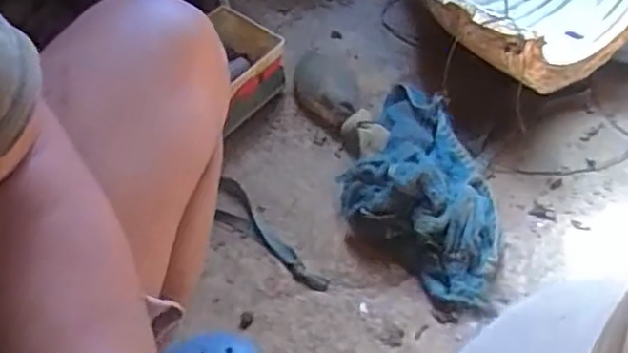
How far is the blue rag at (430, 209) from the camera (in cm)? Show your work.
Endpoints: (346, 169), (489, 301)
Real span ≈ 24.2 cm
Apparent span = sqrt((489 - 346)^2 + (301 - 169)^2) = 195 px
Focal length ≈ 680 px
Distance from the camera = focal length * real span / apparent span = 680 * 24.2 / 195 = 84.4 cm
